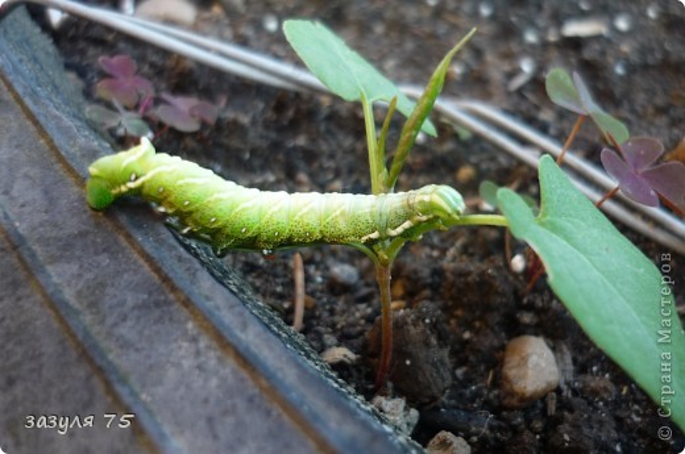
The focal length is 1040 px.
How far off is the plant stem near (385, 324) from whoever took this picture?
20.0 centimetres
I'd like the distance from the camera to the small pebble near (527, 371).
21.7 centimetres
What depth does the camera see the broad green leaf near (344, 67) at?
21.0 centimetres
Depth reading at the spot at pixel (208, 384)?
15.9 centimetres
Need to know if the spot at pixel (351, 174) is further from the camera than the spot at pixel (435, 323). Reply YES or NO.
YES
